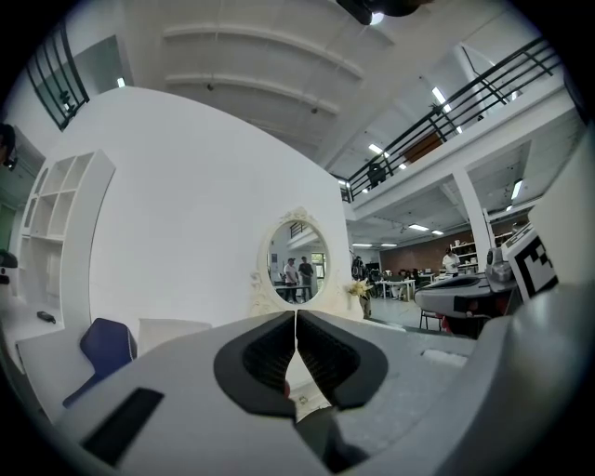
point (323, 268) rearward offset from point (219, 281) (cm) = 29.2
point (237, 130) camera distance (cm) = 98.5
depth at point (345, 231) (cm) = 117.2
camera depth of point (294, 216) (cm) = 94.6
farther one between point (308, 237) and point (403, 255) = point (403, 255)
